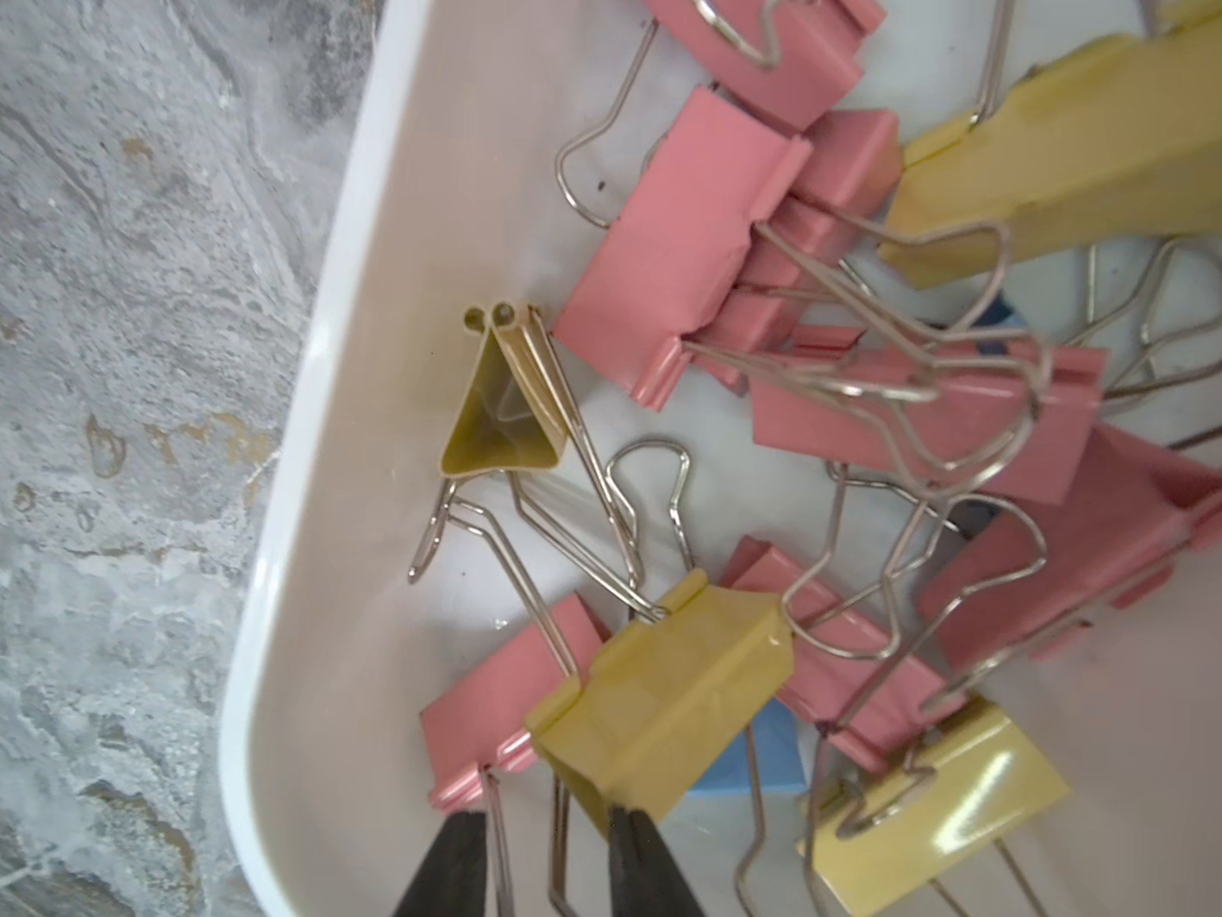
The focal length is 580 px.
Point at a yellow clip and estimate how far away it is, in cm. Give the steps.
Location: (681, 677)
Opposite edges: (570, 788), (778, 600)
Apparent span = sqrt((778 - 570)^2 + (788 - 600)^2) = 280 px
Physical span ≈ 5.1 cm
Distance from the camera = focal length * physical span / apparent span = 580 * 5.1 / 280 = 10.6 cm
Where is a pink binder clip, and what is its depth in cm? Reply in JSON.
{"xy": [790, 80], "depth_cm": 9.9}
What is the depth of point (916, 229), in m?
0.108
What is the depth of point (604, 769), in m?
0.095
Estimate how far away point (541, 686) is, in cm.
12.9
